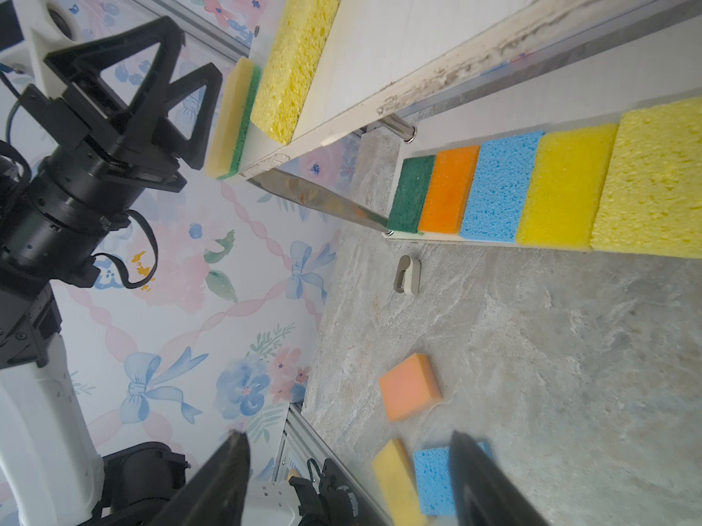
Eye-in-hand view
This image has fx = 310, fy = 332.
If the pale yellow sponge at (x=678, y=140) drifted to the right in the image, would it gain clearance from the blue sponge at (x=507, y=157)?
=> Yes
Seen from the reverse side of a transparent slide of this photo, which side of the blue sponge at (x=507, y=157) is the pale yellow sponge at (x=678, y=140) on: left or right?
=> Left
